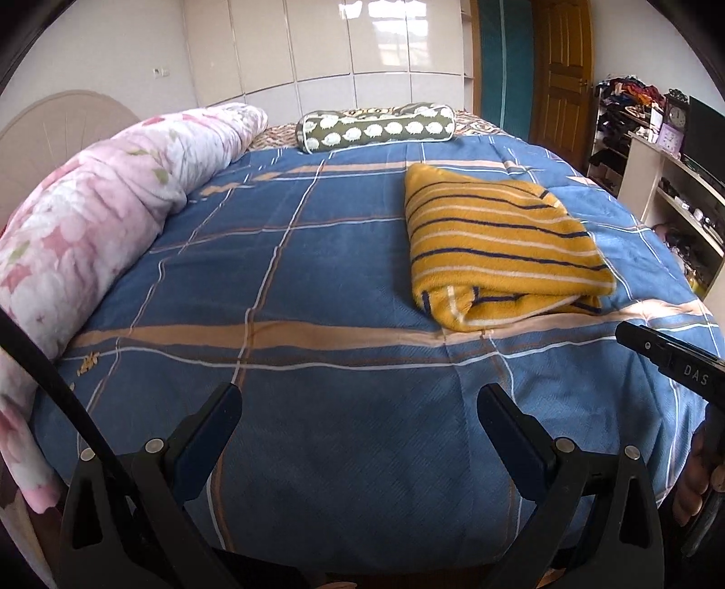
Prompt: In terms of distance from the camera, by what margin does the blue plaid bed cover at 316,280 exceed the surface at 248,420? I need it in mm. Answer "NOT_FOUND" if you can't see it.
Response: 109

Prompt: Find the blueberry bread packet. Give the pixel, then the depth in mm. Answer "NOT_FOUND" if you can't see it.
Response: NOT_FOUND

